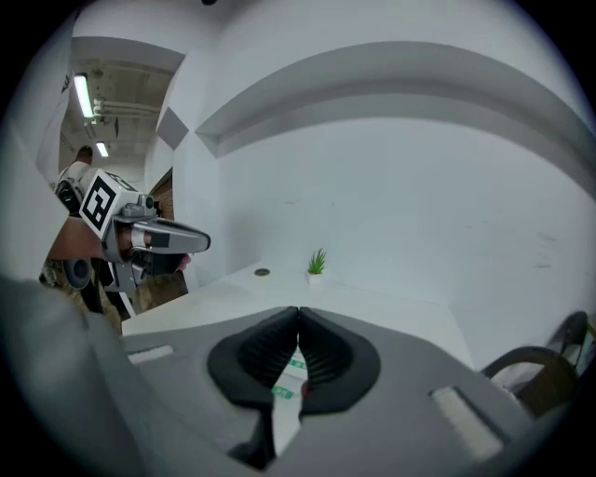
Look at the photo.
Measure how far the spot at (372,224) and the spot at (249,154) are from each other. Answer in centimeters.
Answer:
64.3 cm.
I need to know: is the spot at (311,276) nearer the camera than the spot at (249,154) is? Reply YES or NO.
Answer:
YES.
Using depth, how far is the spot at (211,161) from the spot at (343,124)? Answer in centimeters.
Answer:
80.4 cm.
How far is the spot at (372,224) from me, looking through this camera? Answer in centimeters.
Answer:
41.3 cm.
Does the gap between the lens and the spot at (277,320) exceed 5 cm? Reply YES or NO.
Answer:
YES.
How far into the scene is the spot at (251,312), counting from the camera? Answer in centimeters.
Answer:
35.4 cm.
